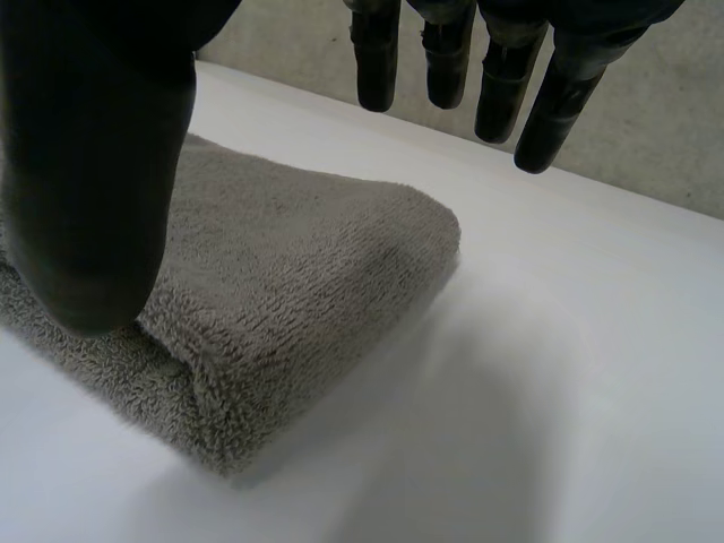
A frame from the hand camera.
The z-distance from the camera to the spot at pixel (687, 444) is 0.24 meters.
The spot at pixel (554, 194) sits 0.55 meters from the camera.
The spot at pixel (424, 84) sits 0.74 meters from the camera.
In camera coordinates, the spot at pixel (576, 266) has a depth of 0.40 meters.
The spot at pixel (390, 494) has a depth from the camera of 0.19 meters.
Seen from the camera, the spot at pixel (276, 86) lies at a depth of 0.85 meters.
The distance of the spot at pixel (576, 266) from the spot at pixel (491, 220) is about 0.09 meters.
